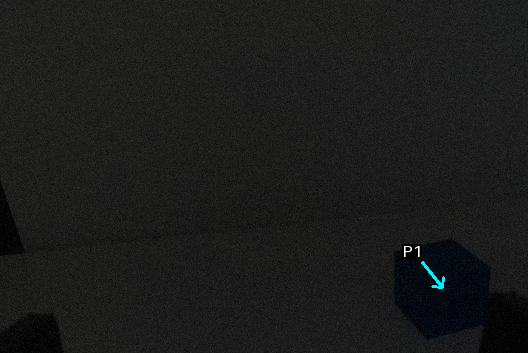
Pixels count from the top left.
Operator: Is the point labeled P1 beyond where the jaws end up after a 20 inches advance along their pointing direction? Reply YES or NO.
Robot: NO
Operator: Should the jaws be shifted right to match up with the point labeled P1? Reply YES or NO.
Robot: YES
